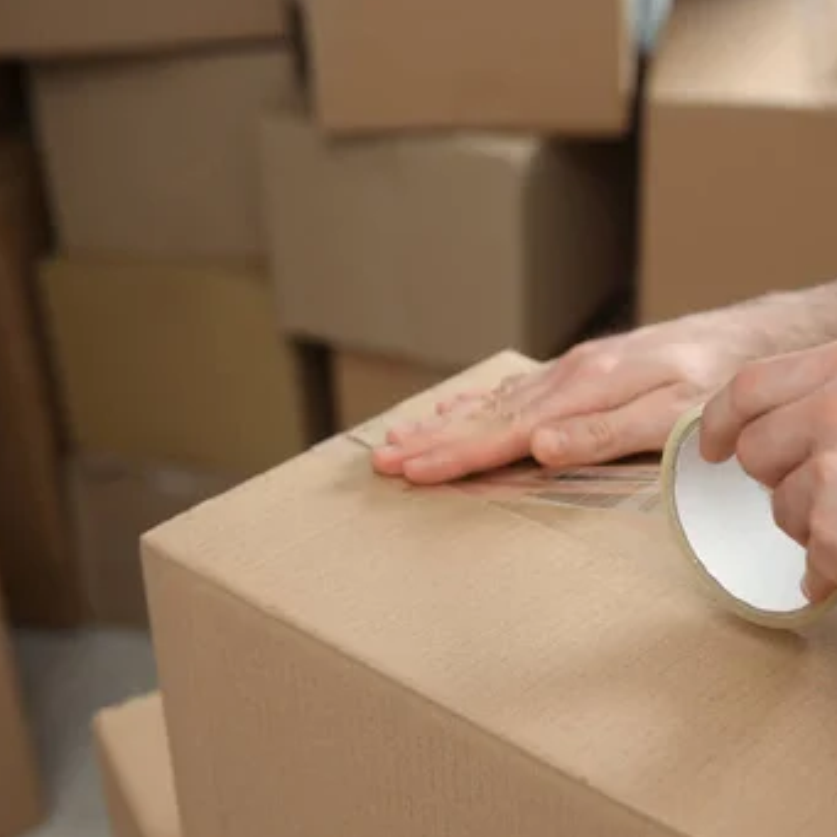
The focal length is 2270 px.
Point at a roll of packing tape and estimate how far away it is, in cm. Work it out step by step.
Location: (735, 533)
Endpoints: (668, 438), (796, 627)
Span in pixels = √((796 − 668)² + (627 − 438)²) = 228 px
Real span ≈ 9.7 cm
Distance from the camera = focal length × real span ÷ span in pixels = 2270 × 9.7 ÷ 228 = 96.6 cm
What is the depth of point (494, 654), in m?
0.897
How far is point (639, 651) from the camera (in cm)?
90.1
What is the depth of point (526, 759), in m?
0.850
